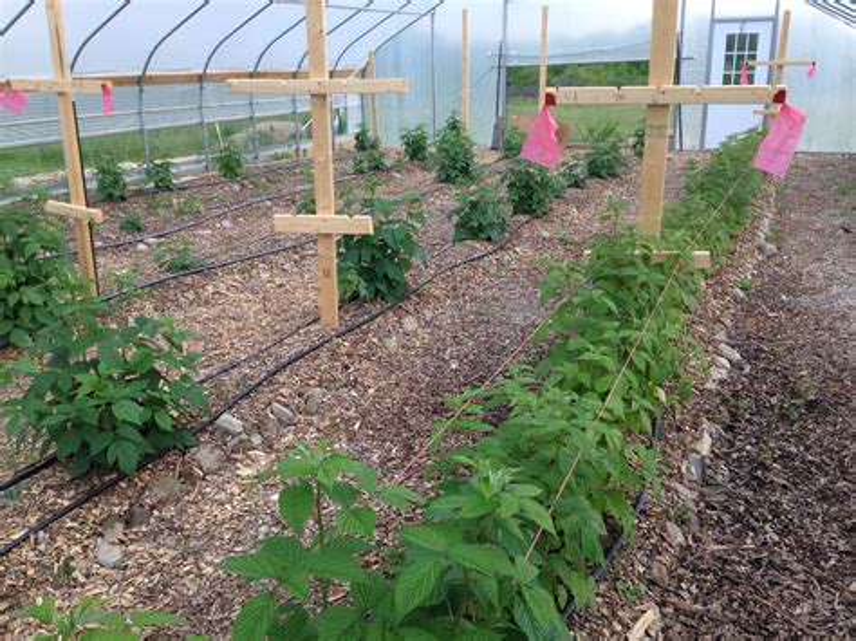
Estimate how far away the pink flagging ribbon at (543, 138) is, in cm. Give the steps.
Endpoints: (543, 107), (543, 167)
True size ≈ 31.5 cm
Apparent size = 167 − 107 = 60 px
Focal length ≈ 810 px
Depth = focal length × true size ÷ apparent size = 810 × 31.5 ÷ 60 = 425.2 cm
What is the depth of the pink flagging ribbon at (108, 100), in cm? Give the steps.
Endpoints: (107, 82), (109, 115)
True size ≈ 22.2 cm
Apparent size = √((109 − 107)² + (115 − 82)²) = 33 px
Depth = focal length × true size ÷ apparent size = 810 × 22.2 ÷ 33 = 544.9 cm
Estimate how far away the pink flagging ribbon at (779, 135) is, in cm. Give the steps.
Endpoints: (795, 107), (766, 173)
True size ≈ 35.6 cm
Apparent size = √((795 − 766)² + (173 − 107)²) = 72 px
Depth = focal length × true size ÷ apparent size = 810 × 35.6 ÷ 72 = 400.5 cm
